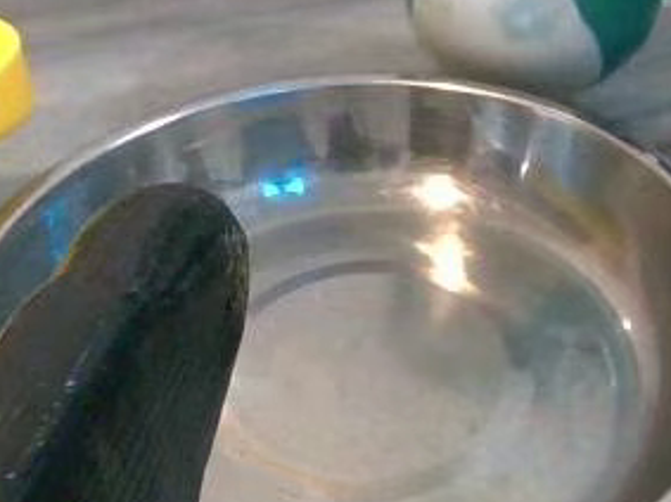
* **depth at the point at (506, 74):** 24.7 cm.
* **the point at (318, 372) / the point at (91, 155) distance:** 7.1 cm.
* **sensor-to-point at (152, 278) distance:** 8.0 cm.
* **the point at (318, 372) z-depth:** 21.2 cm.
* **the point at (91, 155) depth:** 22.6 cm.
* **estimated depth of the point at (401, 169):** 24.4 cm.
